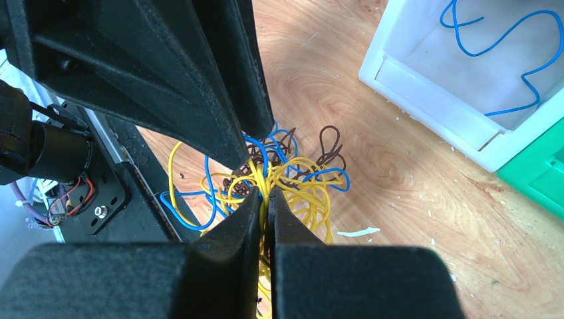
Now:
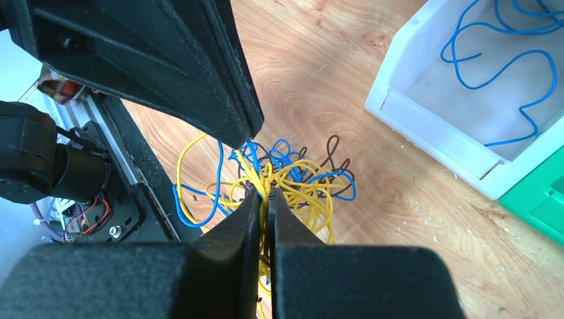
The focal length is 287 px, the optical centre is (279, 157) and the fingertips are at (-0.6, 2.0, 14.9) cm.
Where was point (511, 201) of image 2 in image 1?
[510, 172]
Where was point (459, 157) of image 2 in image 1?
[457, 128]
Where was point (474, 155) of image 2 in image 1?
[473, 125]
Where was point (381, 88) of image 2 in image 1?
[376, 55]
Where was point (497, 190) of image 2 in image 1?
[495, 161]
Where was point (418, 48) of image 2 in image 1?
[416, 11]
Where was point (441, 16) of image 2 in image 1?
out of view
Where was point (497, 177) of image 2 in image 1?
[496, 147]
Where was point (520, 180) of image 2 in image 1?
[521, 150]
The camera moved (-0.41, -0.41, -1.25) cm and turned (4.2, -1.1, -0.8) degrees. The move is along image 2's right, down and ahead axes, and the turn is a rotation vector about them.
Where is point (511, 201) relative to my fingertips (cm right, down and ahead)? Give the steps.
Match in image 1: (510, 172)
Lens distortion: small, but the parallax is too slight for a reliable depth
Depth by eye ≈ 18.5 cm
Right of the camera ≈ 15.2 cm
Down from the camera ≈ 2.8 cm
Offset = (right, down, depth) - fingertips = (15.2, 2.8, 18.5) - (-0.6, 2.0, 14.9) = (15.8, 0.8, 3.6) cm
Between the fingers? no
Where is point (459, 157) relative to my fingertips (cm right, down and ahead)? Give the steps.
Match in image 1: (457, 128)
Lens distortion: small
Without the rotation = (457, 128) rotated by (-4.2, 1.1, 0.8) degrees = (464, 151)
Shift in y = 151 - 157 = -6 px, too small to triangulate
Depth by eye ≈ 20.3 cm
Right of the camera ≈ 12.9 cm
Down from the camera ≈ -0.1 cm
Offset = (right, down, depth) - fingertips = (12.9, -0.1, 20.3) - (-0.6, 2.0, 14.9) = (13.5, -2.1, 5.4) cm
Between the fingers? no
